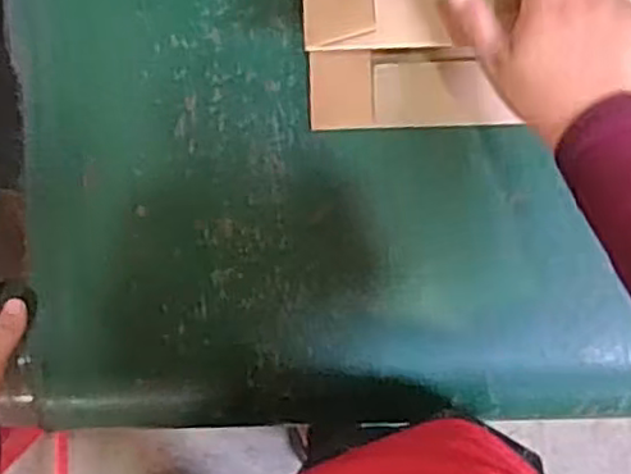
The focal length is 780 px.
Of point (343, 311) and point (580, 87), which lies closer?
point (580, 87)

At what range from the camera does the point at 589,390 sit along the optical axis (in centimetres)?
65.8

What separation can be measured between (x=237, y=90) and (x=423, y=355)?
0.261 meters

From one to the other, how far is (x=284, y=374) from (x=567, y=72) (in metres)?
0.317

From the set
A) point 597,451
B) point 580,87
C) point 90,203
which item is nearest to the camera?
point 580,87

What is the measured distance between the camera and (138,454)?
133.8 cm

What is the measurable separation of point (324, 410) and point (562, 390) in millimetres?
190

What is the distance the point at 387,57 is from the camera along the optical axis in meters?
0.621

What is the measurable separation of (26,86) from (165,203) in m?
0.153

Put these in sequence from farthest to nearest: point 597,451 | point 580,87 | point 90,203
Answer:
point 597,451
point 90,203
point 580,87

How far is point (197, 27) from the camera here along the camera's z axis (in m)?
0.632

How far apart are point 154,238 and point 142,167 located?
0.059 m

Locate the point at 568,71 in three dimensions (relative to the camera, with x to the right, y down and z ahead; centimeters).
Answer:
(14.9, -10.0, 48.6)

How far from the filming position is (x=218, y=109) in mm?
630

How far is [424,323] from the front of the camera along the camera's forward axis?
645 mm

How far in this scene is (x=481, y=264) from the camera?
64.2cm

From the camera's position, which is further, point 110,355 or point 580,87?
point 110,355

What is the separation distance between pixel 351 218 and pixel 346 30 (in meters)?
0.159

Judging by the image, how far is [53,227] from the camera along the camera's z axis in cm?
61.8

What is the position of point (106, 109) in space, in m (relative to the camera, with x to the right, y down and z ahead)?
(-0.172, -0.105, 0.625)

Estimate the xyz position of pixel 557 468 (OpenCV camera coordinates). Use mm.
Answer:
(403, 391, 1411)

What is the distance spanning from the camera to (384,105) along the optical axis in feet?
2.045
